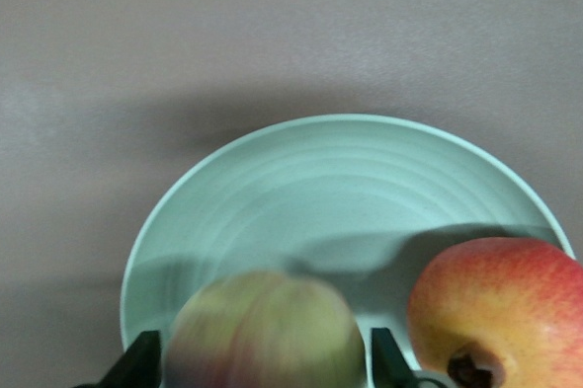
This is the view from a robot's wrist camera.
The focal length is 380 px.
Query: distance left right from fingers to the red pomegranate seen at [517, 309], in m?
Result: right: 0.086 m
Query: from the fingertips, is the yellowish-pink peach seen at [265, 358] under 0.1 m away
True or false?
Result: true
